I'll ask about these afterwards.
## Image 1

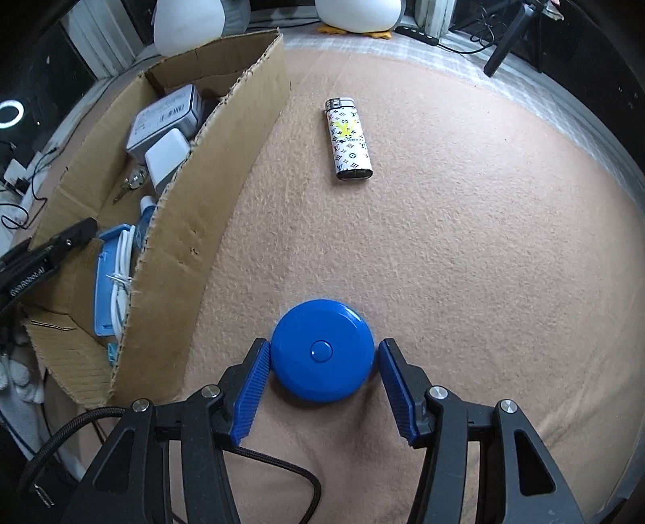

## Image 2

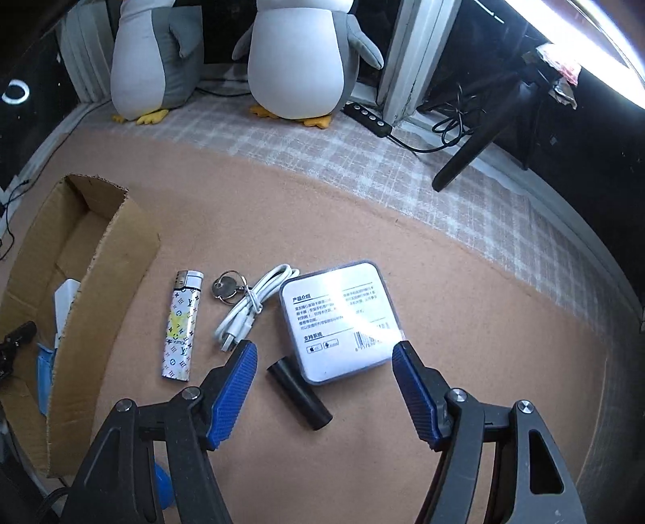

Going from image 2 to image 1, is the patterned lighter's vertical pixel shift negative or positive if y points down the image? negative
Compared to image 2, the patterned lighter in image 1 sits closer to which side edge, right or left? right
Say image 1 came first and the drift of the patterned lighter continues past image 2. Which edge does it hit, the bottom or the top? the bottom
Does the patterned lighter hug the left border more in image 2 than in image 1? yes
